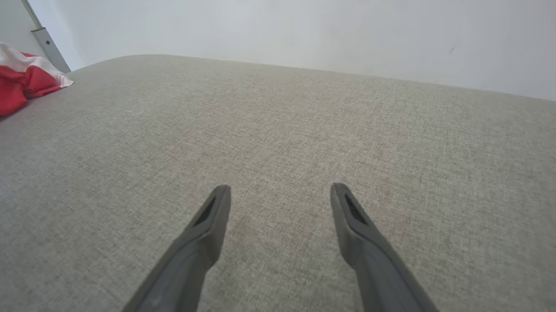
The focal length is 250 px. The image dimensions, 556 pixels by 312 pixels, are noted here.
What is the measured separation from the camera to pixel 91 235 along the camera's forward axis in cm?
13.4

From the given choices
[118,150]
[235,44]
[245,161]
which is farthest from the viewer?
[235,44]

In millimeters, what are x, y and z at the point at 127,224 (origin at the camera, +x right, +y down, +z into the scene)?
(-80, 37, 135)

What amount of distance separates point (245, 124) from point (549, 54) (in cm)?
39.3

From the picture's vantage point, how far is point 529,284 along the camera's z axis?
0.276 feet

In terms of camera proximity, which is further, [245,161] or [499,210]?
[245,161]

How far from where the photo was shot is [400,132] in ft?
0.54

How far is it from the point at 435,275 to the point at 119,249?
0.14 metres

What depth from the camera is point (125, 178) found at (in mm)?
163

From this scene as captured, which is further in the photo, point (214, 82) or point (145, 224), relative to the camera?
point (214, 82)

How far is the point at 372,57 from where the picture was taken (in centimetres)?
41.2

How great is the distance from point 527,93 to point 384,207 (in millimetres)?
374

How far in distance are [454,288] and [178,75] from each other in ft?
1.04

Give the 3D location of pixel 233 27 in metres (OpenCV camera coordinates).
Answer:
(-0.090, -0.261, 0.521)

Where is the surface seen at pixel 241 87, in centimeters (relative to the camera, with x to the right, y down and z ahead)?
(-3.6, -6.7, 25.3)

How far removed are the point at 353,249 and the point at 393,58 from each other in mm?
400

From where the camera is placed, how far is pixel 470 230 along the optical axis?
104 millimetres

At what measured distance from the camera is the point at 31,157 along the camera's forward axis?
202mm

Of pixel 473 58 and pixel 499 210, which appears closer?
pixel 499 210

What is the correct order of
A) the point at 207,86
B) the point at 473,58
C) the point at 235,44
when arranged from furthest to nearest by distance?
the point at 235,44 → the point at 473,58 → the point at 207,86

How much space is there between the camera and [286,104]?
212 millimetres

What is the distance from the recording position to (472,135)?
158 millimetres

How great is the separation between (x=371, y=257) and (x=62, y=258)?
0.490 ft
